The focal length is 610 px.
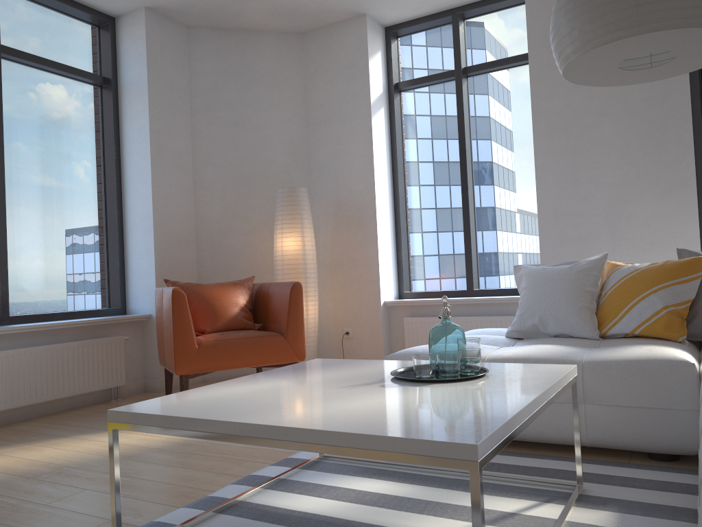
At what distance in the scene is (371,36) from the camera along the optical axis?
514 centimetres

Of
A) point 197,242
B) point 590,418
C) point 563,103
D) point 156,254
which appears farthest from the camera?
point 197,242

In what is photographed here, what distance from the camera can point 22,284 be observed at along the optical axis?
4.25 metres

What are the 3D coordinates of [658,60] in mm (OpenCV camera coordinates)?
(1152, -762, 2278)

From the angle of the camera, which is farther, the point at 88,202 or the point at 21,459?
the point at 88,202

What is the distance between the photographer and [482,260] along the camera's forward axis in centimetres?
505

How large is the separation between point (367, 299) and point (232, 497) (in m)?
2.96

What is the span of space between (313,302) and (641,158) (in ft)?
8.42

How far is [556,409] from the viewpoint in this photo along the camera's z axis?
2522 millimetres

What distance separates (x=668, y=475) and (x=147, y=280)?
148 inches

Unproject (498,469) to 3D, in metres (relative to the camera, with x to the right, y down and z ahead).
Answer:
(0.58, 0.81, 2.39)

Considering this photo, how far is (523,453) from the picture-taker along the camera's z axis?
2.57m

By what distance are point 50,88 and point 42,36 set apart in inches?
15.0

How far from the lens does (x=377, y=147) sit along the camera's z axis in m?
5.11

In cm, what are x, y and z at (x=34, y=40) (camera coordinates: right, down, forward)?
(-231, -162, 444)

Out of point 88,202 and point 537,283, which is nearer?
point 537,283

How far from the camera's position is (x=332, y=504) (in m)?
2.09

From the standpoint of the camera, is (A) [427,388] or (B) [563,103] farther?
(B) [563,103]

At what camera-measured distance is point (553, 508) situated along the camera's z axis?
6.44 ft

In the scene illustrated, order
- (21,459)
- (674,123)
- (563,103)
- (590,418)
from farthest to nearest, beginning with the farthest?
(563,103), (674,123), (21,459), (590,418)

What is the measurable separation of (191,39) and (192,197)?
4.41 feet

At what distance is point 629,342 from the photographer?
2.81 meters

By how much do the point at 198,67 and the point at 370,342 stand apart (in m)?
2.74
